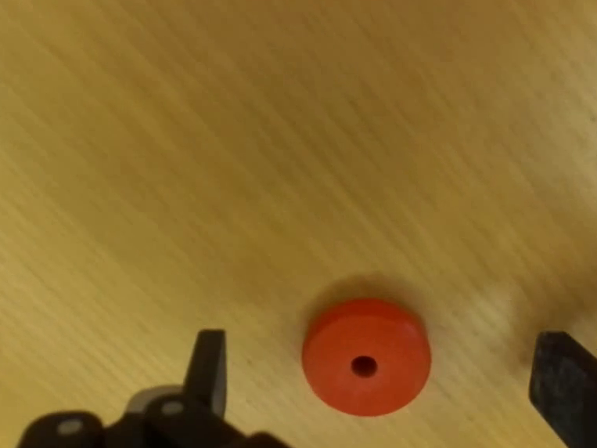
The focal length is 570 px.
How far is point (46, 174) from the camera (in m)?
0.165
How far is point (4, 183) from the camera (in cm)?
16.8
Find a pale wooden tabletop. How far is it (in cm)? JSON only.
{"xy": [255, 159], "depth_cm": 15.4}
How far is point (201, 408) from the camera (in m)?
0.115
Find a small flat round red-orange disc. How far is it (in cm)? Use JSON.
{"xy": [367, 346], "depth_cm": 16.3}
